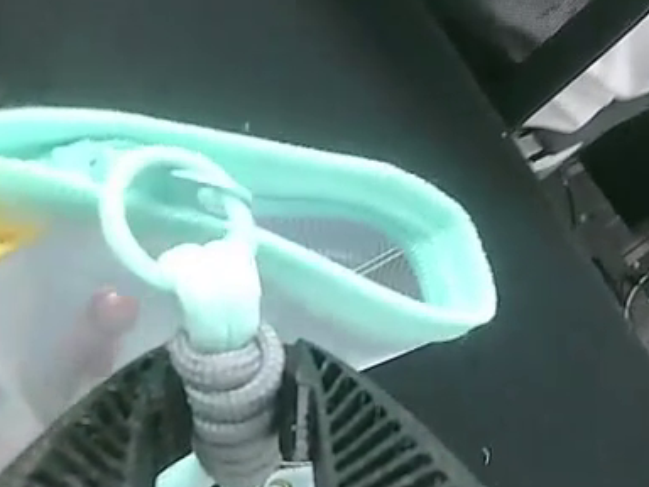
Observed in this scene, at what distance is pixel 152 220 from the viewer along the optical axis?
127mm

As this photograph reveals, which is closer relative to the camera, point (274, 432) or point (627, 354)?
point (274, 432)

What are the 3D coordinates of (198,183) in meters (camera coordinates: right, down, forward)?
(-0.021, -0.010, 0.127)

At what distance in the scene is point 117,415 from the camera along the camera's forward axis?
0.348 feet

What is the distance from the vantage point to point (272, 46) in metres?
0.469

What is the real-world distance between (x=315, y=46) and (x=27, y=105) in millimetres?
188

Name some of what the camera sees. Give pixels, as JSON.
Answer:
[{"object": "zipper pull cord", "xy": [223, 354]}]

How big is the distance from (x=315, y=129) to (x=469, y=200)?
111 millimetres

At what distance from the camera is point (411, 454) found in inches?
4.08

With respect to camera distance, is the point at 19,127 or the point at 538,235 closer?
the point at 19,127

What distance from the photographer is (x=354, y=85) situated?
1.598 ft

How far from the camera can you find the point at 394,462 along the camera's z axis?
10.3 cm

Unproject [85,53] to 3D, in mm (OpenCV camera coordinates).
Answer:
(-126, -100, 401)

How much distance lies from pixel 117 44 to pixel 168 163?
0.317m

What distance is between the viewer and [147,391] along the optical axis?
112mm

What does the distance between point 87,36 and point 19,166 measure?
1.024 ft

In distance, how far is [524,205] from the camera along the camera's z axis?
1.680 ft
